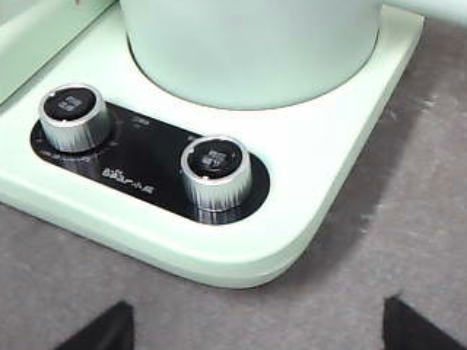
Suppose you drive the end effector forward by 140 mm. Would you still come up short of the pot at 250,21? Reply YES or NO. YES
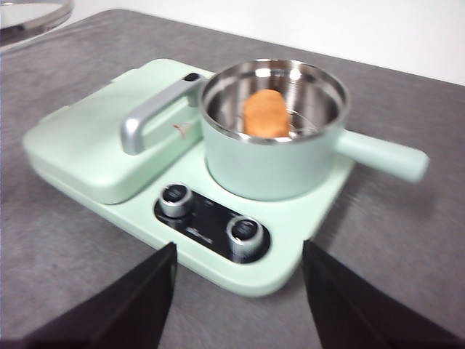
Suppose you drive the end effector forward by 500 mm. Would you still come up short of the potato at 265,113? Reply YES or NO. NO
